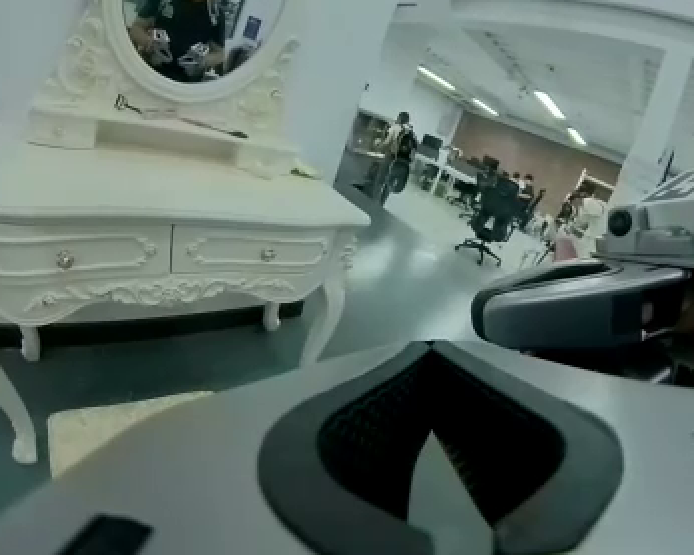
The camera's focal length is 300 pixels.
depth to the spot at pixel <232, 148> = 857 millimetres.
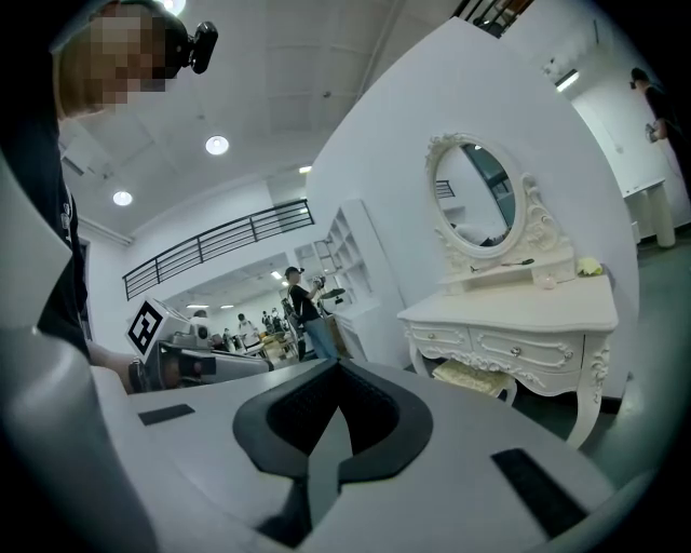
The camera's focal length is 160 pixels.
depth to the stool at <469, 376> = 579 millimetres.
